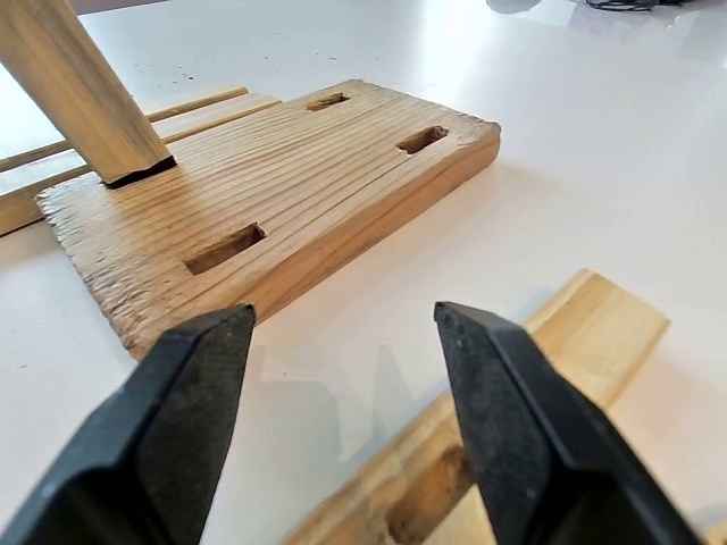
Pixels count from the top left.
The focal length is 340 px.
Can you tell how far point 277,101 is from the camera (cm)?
24.8 centimeters
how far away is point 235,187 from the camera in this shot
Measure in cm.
16.9 centimeters
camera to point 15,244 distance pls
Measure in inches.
7.2 inches
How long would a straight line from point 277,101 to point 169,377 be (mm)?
242 millimeters
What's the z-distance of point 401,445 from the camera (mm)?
100 millimeters
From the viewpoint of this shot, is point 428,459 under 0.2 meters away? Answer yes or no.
Yes
